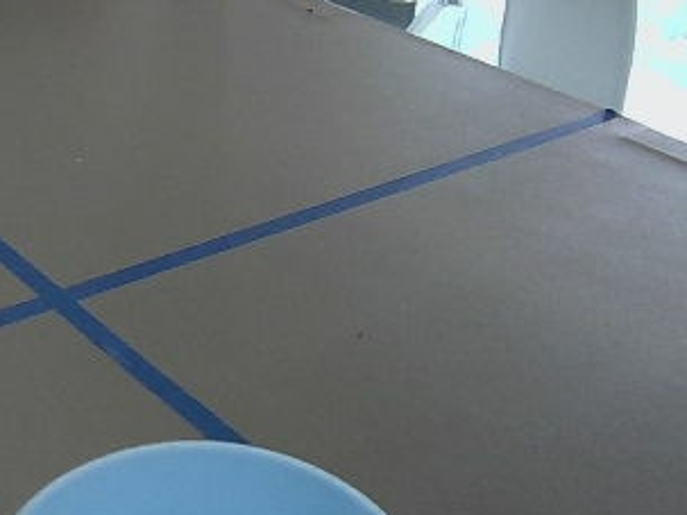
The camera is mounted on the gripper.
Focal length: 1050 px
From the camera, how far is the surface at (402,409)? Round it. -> 15 inches
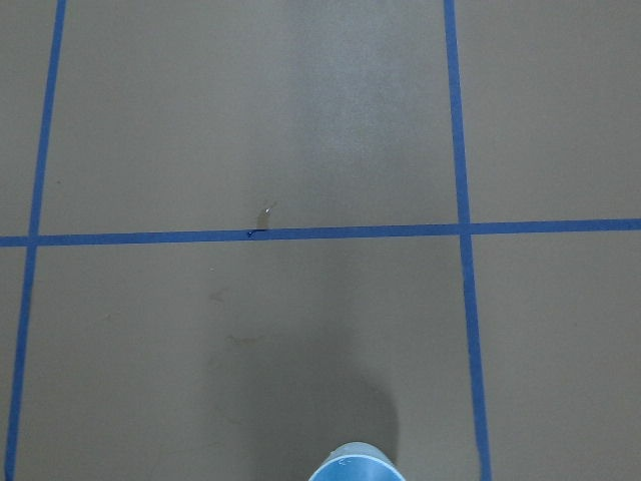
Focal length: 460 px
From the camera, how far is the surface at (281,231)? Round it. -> 17 inches
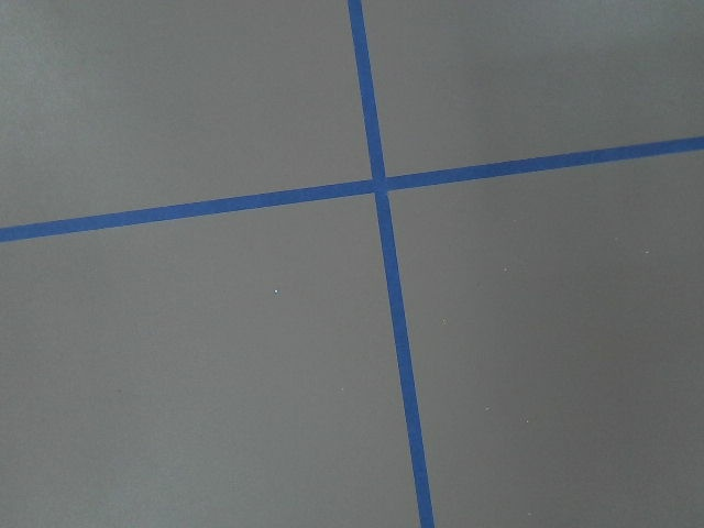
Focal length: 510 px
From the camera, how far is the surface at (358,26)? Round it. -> 15 inches
